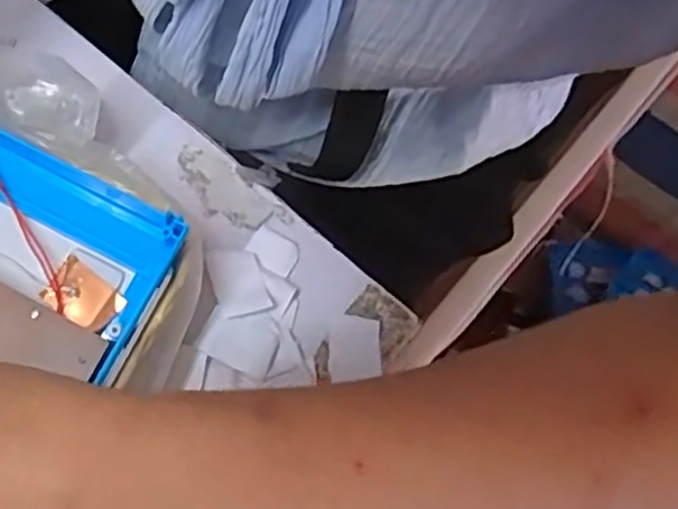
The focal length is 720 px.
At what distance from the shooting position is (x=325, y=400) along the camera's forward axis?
7.65 inches

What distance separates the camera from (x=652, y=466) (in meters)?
0.212

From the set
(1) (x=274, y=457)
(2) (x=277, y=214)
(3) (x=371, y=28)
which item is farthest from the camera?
(2) (x=277, y=214)

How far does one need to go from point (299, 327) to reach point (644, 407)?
0.411 ft

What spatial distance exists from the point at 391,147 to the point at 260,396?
0.215 m

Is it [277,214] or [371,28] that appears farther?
[277,214]

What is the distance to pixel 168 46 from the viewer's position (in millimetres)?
277

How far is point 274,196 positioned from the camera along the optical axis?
31.5 centimetres

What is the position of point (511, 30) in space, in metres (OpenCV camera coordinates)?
(0.050, -0.069, 0.239)

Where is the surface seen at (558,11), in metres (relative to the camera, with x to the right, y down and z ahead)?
(0.061, -0.072, 0.231)

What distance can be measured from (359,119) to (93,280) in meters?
0.152

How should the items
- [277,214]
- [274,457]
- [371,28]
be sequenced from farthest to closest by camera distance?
[277,214], [371,28], [274,457]

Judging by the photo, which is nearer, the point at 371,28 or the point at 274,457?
the point at 274,457

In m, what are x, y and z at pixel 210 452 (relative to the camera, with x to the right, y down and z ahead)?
(-0.032, 0.049, 0.177)

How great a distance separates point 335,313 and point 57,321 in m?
0.115

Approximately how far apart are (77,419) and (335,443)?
0.212 ft

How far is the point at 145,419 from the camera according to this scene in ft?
0.585

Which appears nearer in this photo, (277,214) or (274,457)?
(274,457)

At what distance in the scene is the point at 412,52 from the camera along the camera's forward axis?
0.255 meters

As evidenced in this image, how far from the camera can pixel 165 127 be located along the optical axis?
1.032 feet

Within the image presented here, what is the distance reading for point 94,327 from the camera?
0.244 m

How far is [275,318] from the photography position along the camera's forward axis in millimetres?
291

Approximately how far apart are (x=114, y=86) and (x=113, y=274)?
0.104m
